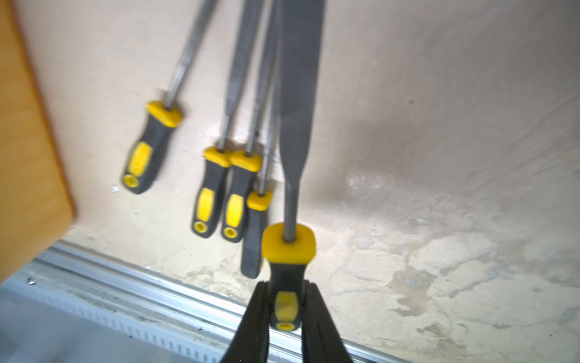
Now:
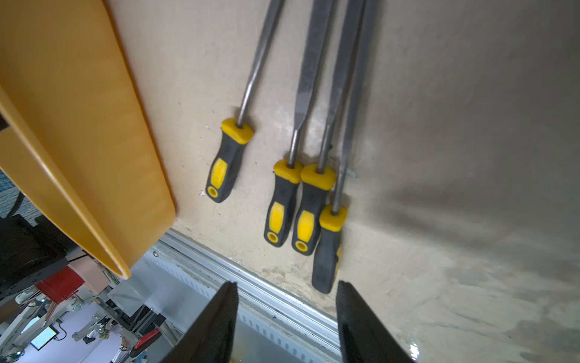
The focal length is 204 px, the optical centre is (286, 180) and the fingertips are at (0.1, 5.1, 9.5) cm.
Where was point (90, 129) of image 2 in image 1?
out of view
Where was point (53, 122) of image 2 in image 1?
out of view
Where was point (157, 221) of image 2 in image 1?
[41, 228]
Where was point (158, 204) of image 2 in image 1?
[45, 204]
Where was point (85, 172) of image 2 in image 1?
out of view
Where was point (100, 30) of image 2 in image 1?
out of view
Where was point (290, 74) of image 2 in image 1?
[221, 65]
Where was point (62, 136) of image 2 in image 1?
out of view
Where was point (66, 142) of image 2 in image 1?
out of view
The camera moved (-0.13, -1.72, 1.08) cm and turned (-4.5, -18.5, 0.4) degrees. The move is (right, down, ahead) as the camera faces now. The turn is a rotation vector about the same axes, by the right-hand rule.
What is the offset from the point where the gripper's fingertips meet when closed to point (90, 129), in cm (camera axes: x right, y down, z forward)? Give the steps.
Match in image 1: out of view, so can't triangulate
Estimated depth ≈ 11.9 cm
Right of the camera ≈ -11.5 cm
Down from the camera ≈ -2.8 cm
From the fingertips = (right, down, depth) − fingertips = (-11.5, -2.8, 11.9) − (0.1, 5.1, 9.5) = (-11.6, -7.9, 2.4) cm
Between the fingers? no
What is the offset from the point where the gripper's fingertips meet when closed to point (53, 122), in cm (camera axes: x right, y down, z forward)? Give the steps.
Match in image 1: out of view, so can't triangulate
Estimated depth ≈ 10.2 cm
Right of the camera ≈ -11.7 cm
Down from the camera ≈ -2.7 cm
From the fingertips = (right, down, depth) − fingertips = (-11.7, -2.7, 10.2) − (0.1, 5.1, 9.5) = (-11.8, -7.8, 0.7) cm
Between the fingers? no
